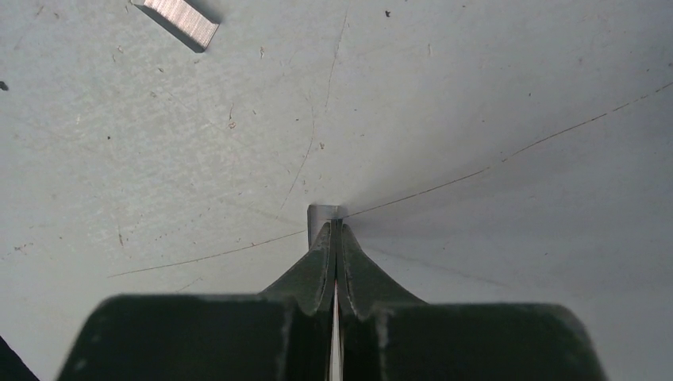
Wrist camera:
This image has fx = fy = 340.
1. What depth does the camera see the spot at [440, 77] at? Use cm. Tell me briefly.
Somewhere near 12.4 cm.
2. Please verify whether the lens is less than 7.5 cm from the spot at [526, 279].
no
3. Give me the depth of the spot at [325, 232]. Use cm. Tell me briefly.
12.7 cm or so.
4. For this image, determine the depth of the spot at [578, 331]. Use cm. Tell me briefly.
About 3.2 cm.
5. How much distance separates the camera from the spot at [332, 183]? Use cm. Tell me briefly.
Roughly 14.4 cm.
